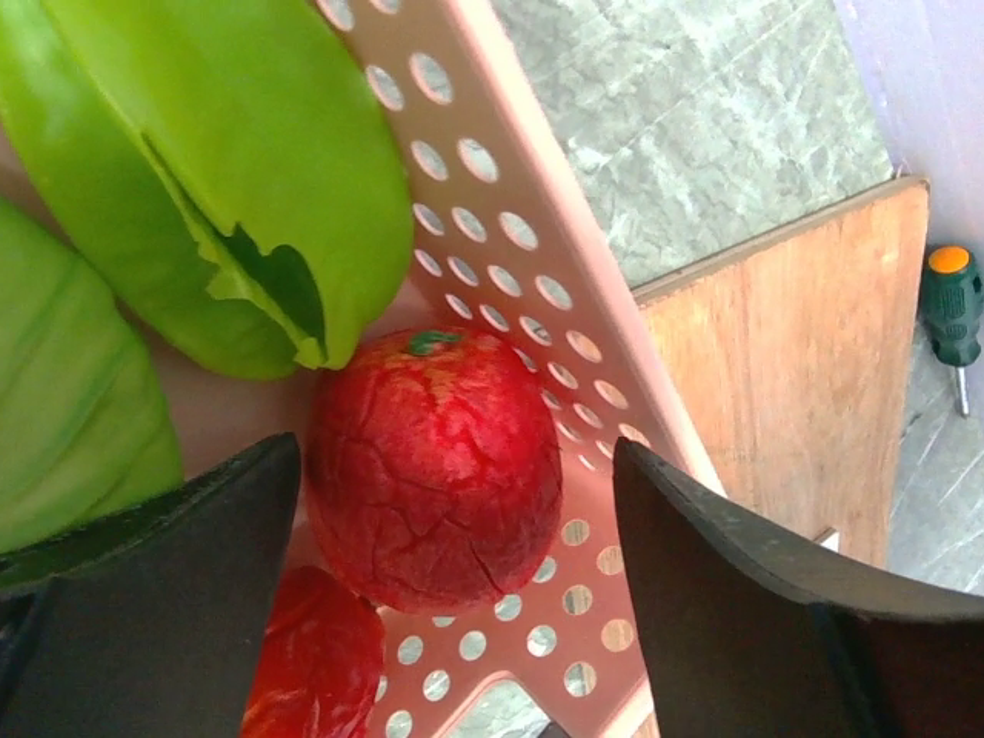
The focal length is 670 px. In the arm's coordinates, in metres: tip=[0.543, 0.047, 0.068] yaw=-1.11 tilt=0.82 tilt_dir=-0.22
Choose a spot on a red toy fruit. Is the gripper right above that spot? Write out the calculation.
Red toy fruit: pixel (434, 462)
Spot straight below the gripper: (453, 451)
Gap right in the picture ≈ -0.013 m
Gap up in the picture ≈ 0.005 m
Picture right, in the arm's axes = (cos(yaw), sin(yaw)) = (cos(-1.11), sin(-1.11)) = (0.445, -0.896)
Picture up, in the arm's axes = (-sin(yaw), cos(yaw)) = (0.896, 0.445)
Move = gap right · picture right + gap up · picture up = -0.013 · (0.445, -0.896) + 0.005 · (0.896, 0.445) = (-0.001, 0.014) m
Target = tip + move = (0.543, 0.047) + (-0.001, 0.014) = (0.542, 0.061) m
Distance to move = √((-0.001)² + 0.014²) = 0.014 m
Lined up (within 0.02 m)? 0.014 < 0.02, so yes
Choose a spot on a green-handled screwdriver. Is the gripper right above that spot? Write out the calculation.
Green-handled screwdriver: pixel (950, 308)
Spot straight below the gripper: (453, 451)
Gap right in the picture ≈ 0.313 m
Gap up in the picture ≈ 0.001 m
Picture right, in the arm's axes = (cos(yaw), sin(yaw)) = (cos(-1.11), sin(-1.11)) = (0.445, -0.896)
Picture up, in the arm's axes = (-sin(yaw), cos(yaw)) = (0.896, 0.445)
Move = gap right · picture right + gap up · picture up = 0.313 · (0.445, -0.896) + 0.001 · (0.896, 0.445) = (0.140, -0.280) m
Target = tip + move = (0.543, 0.047) + (0.140, -0.280) = (0.683, -0.233) m
Distance to move = √(0.140² + (-0.280)²) = 0.313 m
Lined up (within 0.02 m)? 0.313 ≥ 0.02, so no
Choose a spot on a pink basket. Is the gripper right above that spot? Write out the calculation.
Pink basket: pixel (523, 262)
Spot straight below the gripper: (453, 451)
Gap right in the picture ≈ 0.005 m
Gap up in the picture ≈ 0.043 m
Picture right, in the arm's axes = (cos(yaw), sin(yaw)) = (cos(-1.11), sin(-1.11)) = (0.445, -0.896)
Picture up, in the arm's axes = (-sin(yaw), cos(yaw)) = (0.896, 0.445)
Move = gap right · picture right + gap up · picture up = 0.005 · (0.445, -0.896) + 0.043 · (0.896, 0.445) = (0.041, 0.015) m
Target = tip + move = (0.543, 0.047) + (0.041, 0.015) = (0.584, 0.062) m
Distance to move = √(0.041² + 0.015²) = 0.044 m
Lined up (within 0.02 m)? 0.044 ≥ 0.02, so no
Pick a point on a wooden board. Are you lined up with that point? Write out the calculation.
Wooden board: pixel (784, 354)
Spot straight below the gripper: (453, 451)
Gap right in the picture ≈ 0.184 m
Gap up in the picture ≈ -0.009 m (measured parallel to the ground, though from here the point appears above the landing spot)
Picture right, in the arm's axes = (cos(yaw), sin(yaw)) = (cos(-1.11), sin(-1.11)) = (0.445, -0.896)
Picture up, in the arm's axes = (-sin(yaw), cos(yaw)) = (0.896, 0.445)
Move = gap right · picture right + gap up · picture up = 0.184 · (0.445, -0.896) + (-0.009) · (0.896, 0.445) = (0.074, -0.169) m
Target = tip + move = (0.543, 0.047) + (0.074, -0.169) = (0.617, -0.122) m
Distance to move = √(0.074² + (-0.169)²) = 0.184 m
Lined up (within 0.02 m)? 0.184 ≥ 0.02, so no
